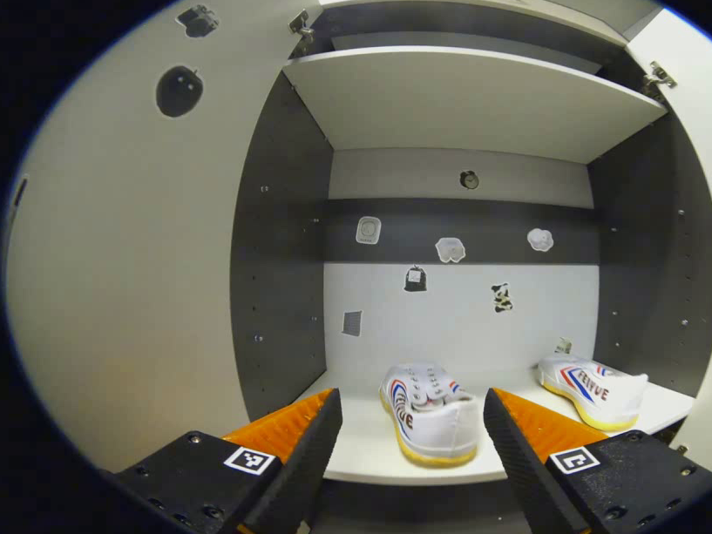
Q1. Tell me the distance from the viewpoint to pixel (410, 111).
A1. 33.2cm.

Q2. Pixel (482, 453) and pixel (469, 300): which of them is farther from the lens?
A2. Pixel (469, 300).

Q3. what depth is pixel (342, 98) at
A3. 31.0cm.

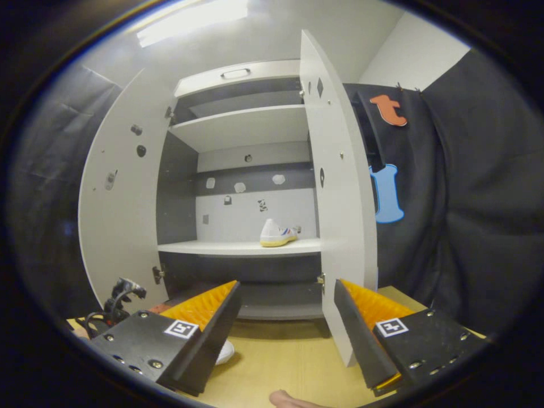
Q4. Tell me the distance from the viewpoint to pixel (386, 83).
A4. 113.1cm.

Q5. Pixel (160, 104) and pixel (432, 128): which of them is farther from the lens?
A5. Pixel (432, 128).

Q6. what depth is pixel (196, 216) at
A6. 77.5cm.

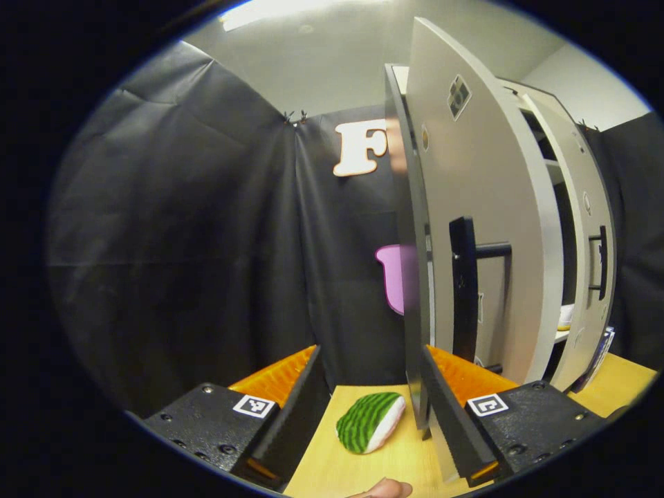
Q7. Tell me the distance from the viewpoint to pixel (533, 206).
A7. 6.9cm.

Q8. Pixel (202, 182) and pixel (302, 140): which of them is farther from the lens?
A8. Pixel (302, 140).

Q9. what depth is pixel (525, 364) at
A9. 6.7cm.

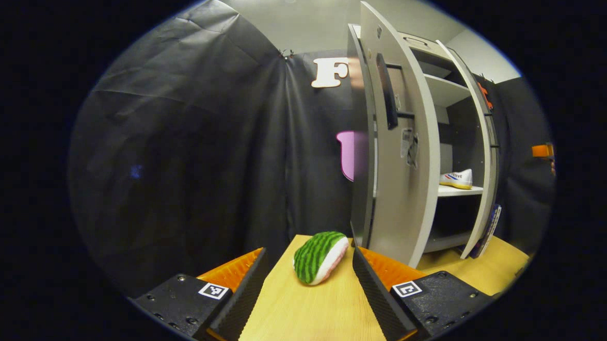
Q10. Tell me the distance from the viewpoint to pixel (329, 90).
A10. 80.2cm.

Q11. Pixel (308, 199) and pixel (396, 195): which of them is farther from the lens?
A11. Pixel (308, 199).

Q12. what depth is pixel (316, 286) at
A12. 38.3cm.

